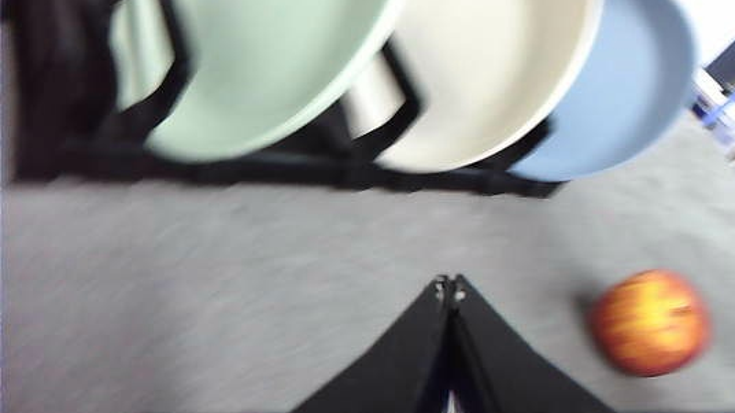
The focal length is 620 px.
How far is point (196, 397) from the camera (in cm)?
26.2
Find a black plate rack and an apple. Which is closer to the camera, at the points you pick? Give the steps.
Black plate rack: pixel (74, 132), depth ~ 28.8 cm
Apple: pixel (650, 321), depth ~ 42.3 cm
Compare the depths: 28.8 < 42.3
Closer to the camera: black plate rack
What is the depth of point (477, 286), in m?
0.418
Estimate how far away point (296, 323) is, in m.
0.312
